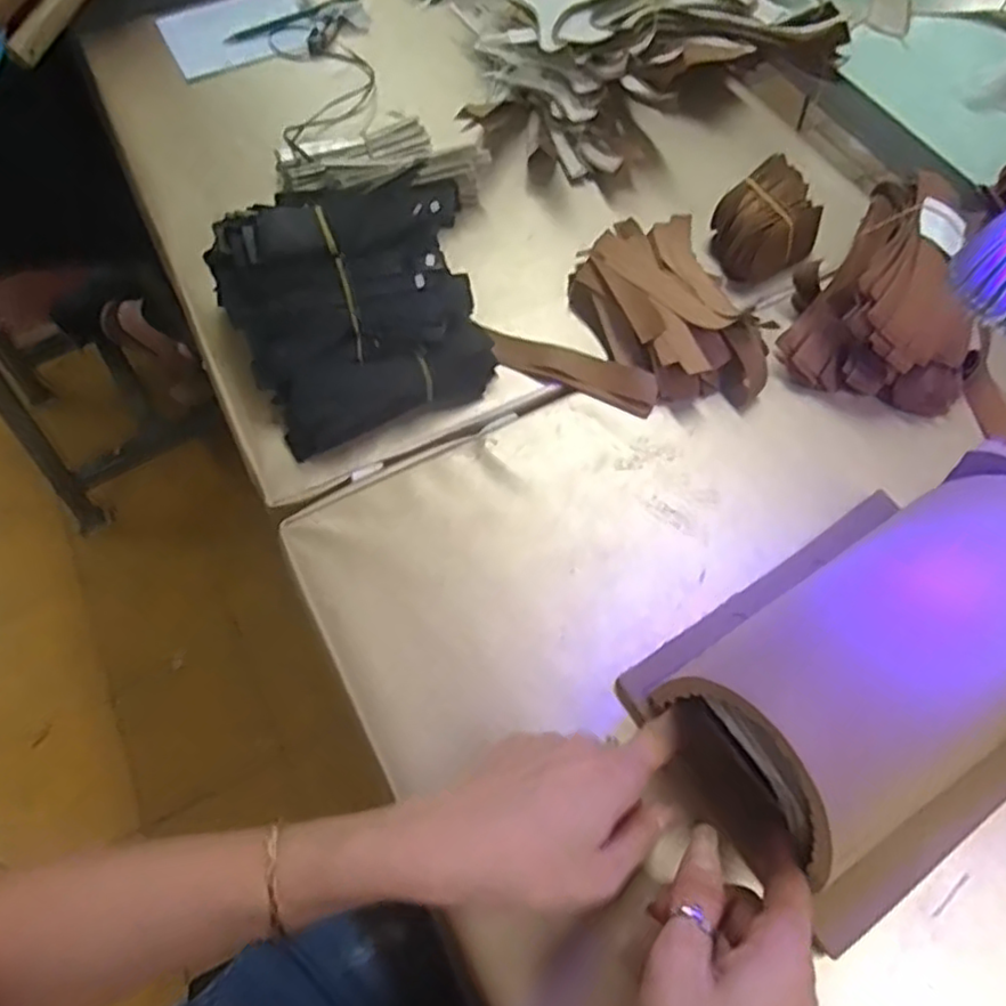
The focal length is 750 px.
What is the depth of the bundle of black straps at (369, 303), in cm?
51.1
